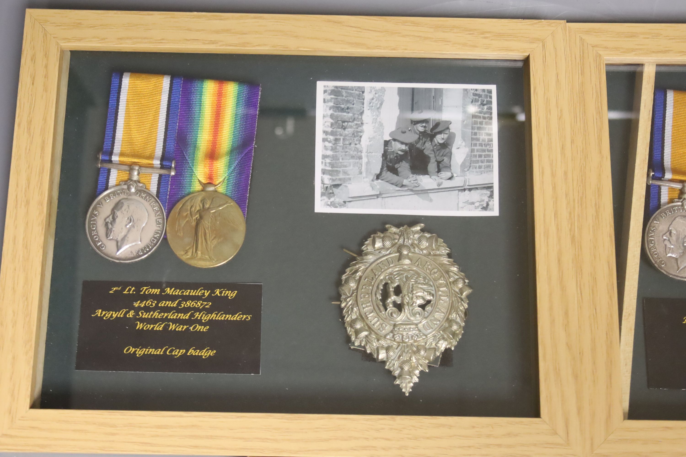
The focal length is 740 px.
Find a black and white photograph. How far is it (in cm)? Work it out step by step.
Position in the image: (407, 149)
Endpoints: (316, 144), (497, 153)
Apparent span = sqrt((497 - 316)**2 + (153 - 144)**2) = 181 px
Physical span ~ 8.2 cm
Depth = focal length * physical span / apparent span = 740 * 8.2 / 181 = 33.5 cm
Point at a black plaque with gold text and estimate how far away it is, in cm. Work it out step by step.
Position in the image: (169, 327)
Endpoints: (79, 326), (260, 327)
Apparent span = sqrt((260 - 79)**2 + (327 - 326)**2) = 181 px
Physical span ~ 8.0 cm
Depth = focal length * physical span / apparent span = 740 * 8.0 / 181 = 32.7 cm
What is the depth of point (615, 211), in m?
0.333
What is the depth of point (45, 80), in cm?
33.2
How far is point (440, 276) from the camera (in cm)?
32.8
